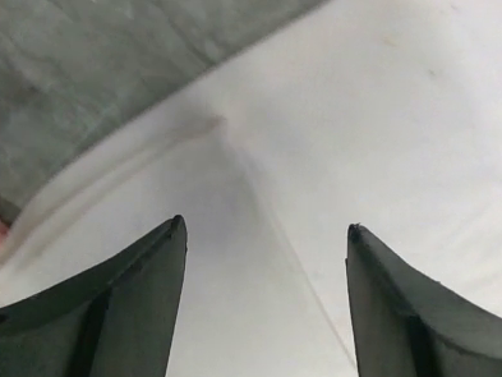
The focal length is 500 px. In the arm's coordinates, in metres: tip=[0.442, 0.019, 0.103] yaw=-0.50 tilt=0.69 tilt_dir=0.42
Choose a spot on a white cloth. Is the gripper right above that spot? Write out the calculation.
White cloth: at (450, 107)
Going straight down, the gripper lands at: (184, 152)
Error right in the image ≈ 0.148 m
Error up in the image ≈ 0.008 m
Image right, in the arm's axes = (cos(yaw), sin(yaw)) = (cos(-0.50), sin(-0.50)) = (0.878, -0.479)
Image up, in the arm's axes = (-sin(yaw), cos(yaw)) = (0.479, 0.878)
Move = error right × image right + error up × image up = 0.148 × (0.878, -0.479) + 0.008 × (0.479, 0.878) = (0.134, -0.064) m
Goal = tip + move = (0.442, 0.019) + (0.134, -0.064) = (0.576, -0.045) m
Distance to move = √(0.134² + (-0.064)²) = 0.148 m
Lined up (within 0.02 m)? 0.148 ≥ 0.02, so no
